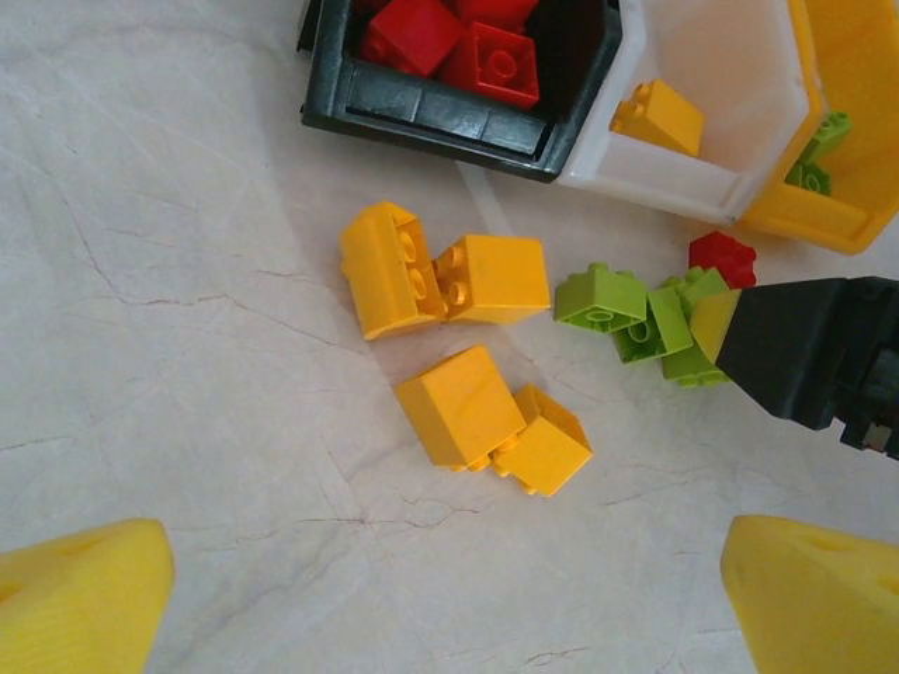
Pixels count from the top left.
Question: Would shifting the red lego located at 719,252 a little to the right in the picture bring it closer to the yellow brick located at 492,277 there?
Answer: no

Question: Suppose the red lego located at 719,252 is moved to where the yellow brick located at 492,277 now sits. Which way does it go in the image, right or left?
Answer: left

